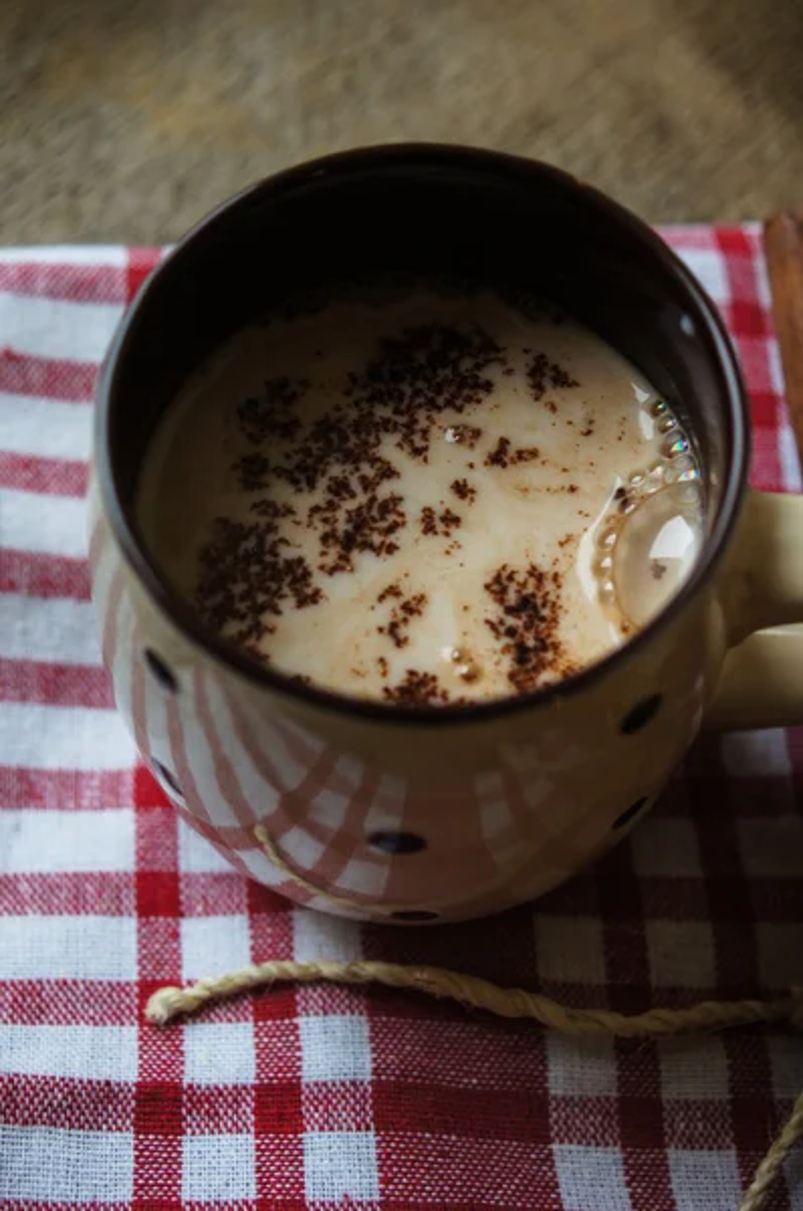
Question: From where this photo was taken, how far away is the brown mug rim? Round it. Use a full sentence.
Answer: Along the camera's viewing axis, the brown mug rim is 29 centimeters out.

Question: What is the true 3D distance from the brown mug rim at 378,707 to the hot chocolate drink at 420,495? Round it. Use a full sentence.
Answer: The straight-line distance between the brown mug rim at 378,707 and the hot chocolate drink at 420,495 is 6 centimeters.

Question: Which one is more in the foreground, the hot chocolate drink or the surface at 73,451? Use a full sentence.
Answer: Of the hot chocolate drink and the surface at 73,451, the shallower in depth is the hot chocolate drink.

Question: The surface at 87,965 is how far from the camera? Round it. Use a full sentence.
Answer: Measured from the camera, the surface at 87,965 is 36 centimeters away.

Question: When you look at this picture and think about how far things are from the camera, which would you say is nearer, the surface at 545,652 or the surface at 17,473? Use a full sentence.
Answer: Between the surface at 545,652 and the surface at 17,473, the one more in the foreground is the surface at 545,652.

Question: Length of the straight line joining the surface at 17,473 and the surface at 87,965? Round it. Use a full sentence.
Answer: In the real scene, the surface at 17,473 and the surface at 87,965 are separated by 9 centimeters, point to point.

